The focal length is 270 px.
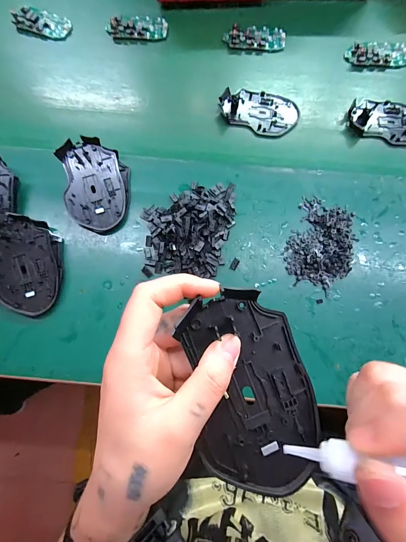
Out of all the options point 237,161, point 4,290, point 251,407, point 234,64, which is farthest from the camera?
point 234,64

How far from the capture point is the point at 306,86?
421mm

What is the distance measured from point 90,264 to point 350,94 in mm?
459

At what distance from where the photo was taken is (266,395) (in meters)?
0.162

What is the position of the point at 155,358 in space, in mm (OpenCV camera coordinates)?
(-27, 50, 155)

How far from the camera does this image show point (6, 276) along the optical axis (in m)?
0.322

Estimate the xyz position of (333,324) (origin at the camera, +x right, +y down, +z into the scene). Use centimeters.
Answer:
(15.8, 6.5, 32.9)

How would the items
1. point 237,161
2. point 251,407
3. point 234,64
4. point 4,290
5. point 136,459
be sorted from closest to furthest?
point 136,459
point 251,407
point 4,290
point 237,161
point 234,64

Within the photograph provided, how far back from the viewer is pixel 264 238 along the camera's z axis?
1.162 ft

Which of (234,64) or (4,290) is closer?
(4,290)

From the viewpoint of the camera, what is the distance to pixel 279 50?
437 mm

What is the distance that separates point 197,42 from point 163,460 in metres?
0.558

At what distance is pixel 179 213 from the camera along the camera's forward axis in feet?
1.118

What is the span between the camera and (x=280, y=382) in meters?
0.164

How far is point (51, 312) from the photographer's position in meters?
0.329

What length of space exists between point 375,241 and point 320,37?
0.367 meters

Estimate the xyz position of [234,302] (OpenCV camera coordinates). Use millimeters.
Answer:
(20, 20, 171)

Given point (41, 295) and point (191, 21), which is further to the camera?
point (191, 21)

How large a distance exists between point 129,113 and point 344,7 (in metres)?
0.409

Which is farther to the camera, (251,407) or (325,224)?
(325,224)

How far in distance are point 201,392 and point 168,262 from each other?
0.215 m

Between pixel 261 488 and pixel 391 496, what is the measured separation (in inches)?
2.95

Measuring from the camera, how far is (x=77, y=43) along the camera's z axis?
0.445 meters
